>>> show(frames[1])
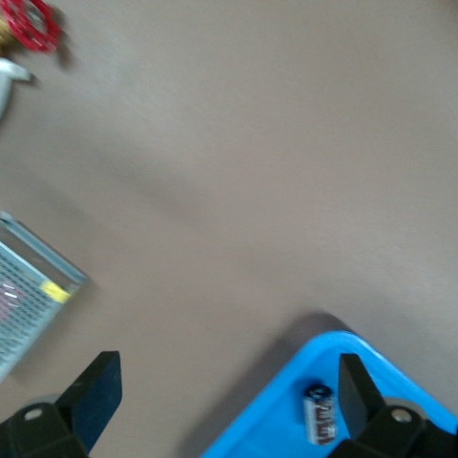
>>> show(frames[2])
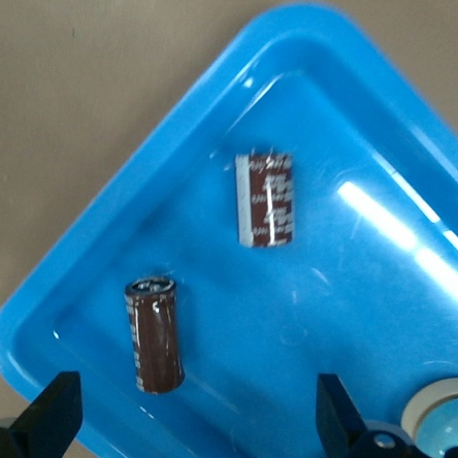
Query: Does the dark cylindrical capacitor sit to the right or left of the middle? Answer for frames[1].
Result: right
